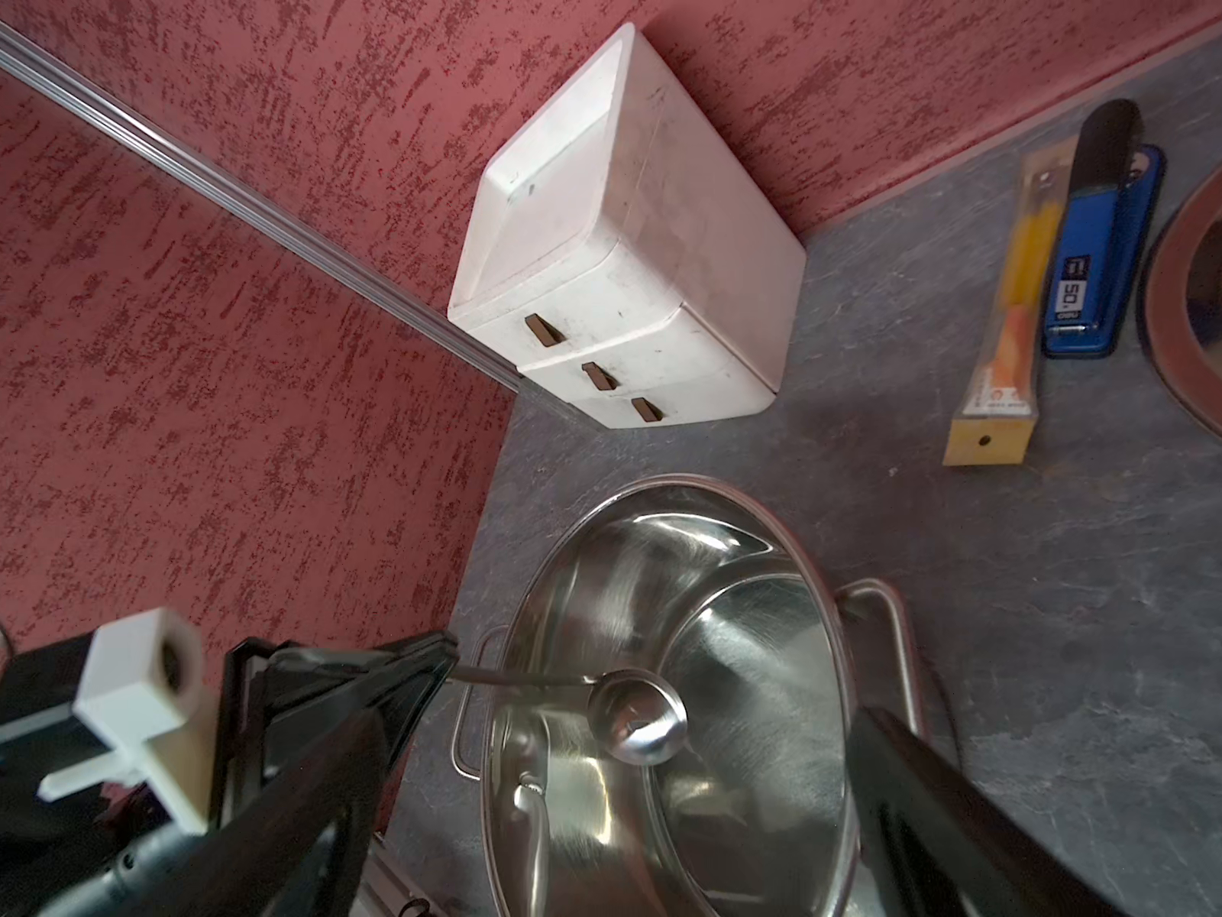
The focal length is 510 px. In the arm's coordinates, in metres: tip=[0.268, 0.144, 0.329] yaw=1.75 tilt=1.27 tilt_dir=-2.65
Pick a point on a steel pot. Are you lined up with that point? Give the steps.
Steel pot: at (680, 587)
Where the gripper would land if lowered vertically: (1042, 840)
Error right in the image ≈ -0.169 m
Error up in the image ≈ 0.164 m
Image right, in the arm's axes = (cos(yaw), sin(yaw)) = (cos(1.75), sin(1.75)) = (-0.178, 0.984)
Image up, in the arm's axes = (-sin(yaw), cos(yaw)) = (-0.984, -0.178)
Move = error right * image right + error up * image up = -0.169 * (-0.178, 0.984) + 0.164 * (-0.984, -0.178) = (-0.131, -0.195) m
Goal = tip + move = (0.268, 0.144) + (-0.131, -0.195) = (0.137, -0.051) m
Length of the move = sqrt((-0.131)^2 + (-0.195)^2) = 0.235 m
Lined up (within 0.02 m)? 0.235 >= 0.02, so no
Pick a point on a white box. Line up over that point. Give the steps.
White box: at (625, 227)
Where the gripper would land if lowered vertically: (1042, 840)
Error right in the image ≈ -0.064 m
Error up in the image ≈ 0.343 m
Image right, in the arm's axes = (cos(yaw), sin(yaw)) = (cos(1.75), sin(1.75)) = (-0.178, 0.984)
Image up, in the arm's axes = (-sin(yaw), cos(yaw)) = (-0.984, -0.178)
Move = error right * image right + error up * image up = -0.064 * (-0.178, 0.984) + 0.343 * (-0.984, -0.178) = (-0.326, -0.124) m
Goal = tip + move = (0.268, 0.144) + (-0.326, -0.124) = (-0.058, 0.020) m
Length of the move = sqrt((-0.326)^2 + (-0.124)^2) = 0.349 m
Lined up before moving (within 0.02 m)? 0.349 >= 0.02, so no
